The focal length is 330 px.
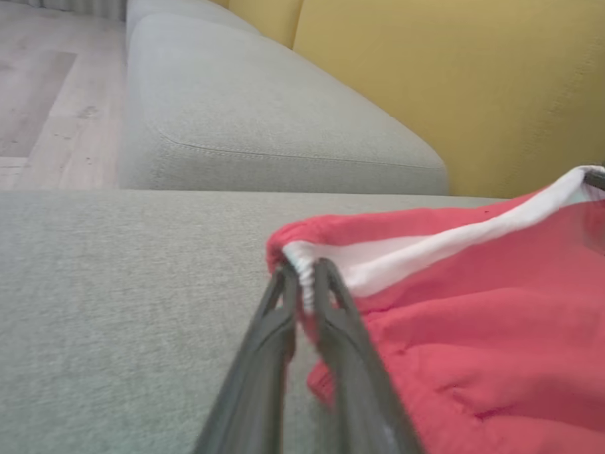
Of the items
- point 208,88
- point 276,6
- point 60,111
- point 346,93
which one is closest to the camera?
point 208,88

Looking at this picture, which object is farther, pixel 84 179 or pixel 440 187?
pixel 84 179

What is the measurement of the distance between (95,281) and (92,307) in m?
0.02

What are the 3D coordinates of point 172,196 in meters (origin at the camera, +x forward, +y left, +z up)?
(0.245, 0.097, 0.023)

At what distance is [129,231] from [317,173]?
32.7cm

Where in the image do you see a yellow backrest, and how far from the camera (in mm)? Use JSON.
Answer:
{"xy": [477, 75], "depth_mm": 648}

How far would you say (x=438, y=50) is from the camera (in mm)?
732

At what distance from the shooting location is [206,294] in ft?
0.52

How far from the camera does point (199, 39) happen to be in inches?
32.91

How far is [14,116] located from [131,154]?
0.94 m

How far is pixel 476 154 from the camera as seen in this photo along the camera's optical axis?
2.130ft

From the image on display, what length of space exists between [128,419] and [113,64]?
208.0 centimetres

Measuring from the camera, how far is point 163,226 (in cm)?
20.2

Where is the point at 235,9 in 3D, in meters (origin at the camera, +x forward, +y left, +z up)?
(2.066, 0.420, 1.363)

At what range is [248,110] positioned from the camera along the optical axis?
19.34 inches

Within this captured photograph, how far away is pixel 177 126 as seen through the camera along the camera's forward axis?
42.8 cm

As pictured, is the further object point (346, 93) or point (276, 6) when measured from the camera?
point (276, 6)

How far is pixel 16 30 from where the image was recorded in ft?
5.96
